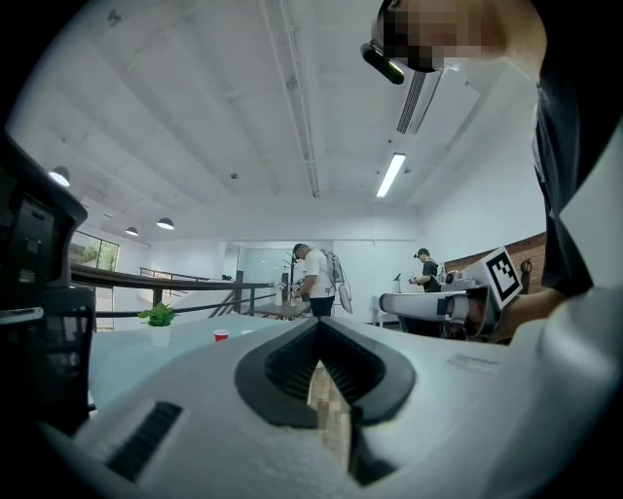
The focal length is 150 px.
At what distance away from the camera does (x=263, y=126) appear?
2148mm

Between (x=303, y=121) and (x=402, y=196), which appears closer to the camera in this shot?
(x=303, y=121)

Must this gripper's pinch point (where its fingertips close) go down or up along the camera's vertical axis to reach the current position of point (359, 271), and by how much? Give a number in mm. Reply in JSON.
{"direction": "down", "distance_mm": 582}

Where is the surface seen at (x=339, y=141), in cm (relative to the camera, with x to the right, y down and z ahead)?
(44.1, -197.9, 241.0)

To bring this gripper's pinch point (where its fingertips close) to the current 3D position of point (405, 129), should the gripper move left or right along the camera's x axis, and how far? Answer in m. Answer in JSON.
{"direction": "right", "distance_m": 1.084}

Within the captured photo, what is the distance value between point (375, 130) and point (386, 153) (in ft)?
2.051

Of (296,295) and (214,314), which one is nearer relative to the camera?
(296,295)

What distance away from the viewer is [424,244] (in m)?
3.570

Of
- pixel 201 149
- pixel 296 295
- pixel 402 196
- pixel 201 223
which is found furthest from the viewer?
pixel 201 223

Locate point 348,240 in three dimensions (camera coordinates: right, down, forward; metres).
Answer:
(0.870, -0.168, 3.788)

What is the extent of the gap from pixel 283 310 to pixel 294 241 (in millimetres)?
2481

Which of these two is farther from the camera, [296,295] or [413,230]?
[413,230]

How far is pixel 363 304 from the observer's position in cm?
346.5

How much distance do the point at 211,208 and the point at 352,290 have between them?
5146 mm

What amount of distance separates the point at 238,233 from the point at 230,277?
1.859 m

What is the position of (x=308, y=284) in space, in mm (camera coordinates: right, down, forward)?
(-95, 463, 1776)

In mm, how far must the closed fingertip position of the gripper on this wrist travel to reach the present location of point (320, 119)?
2630

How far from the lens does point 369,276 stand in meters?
3.597

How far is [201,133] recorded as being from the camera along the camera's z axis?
6.635ft

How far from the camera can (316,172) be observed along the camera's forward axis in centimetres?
310.5

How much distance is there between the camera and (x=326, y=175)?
3219 millimetres

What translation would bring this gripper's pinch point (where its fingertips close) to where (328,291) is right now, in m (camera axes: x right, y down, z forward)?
(0.153, 0.518, 1.689)

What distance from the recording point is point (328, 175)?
3381 mm

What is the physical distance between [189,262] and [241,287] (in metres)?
4.043

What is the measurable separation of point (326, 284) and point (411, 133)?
2.294 m

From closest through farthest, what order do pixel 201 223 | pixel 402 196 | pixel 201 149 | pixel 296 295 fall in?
pixel 296 295 → pixel 201 149 → pixel 402 196 → pixel 201 223

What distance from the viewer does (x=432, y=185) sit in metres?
2.951
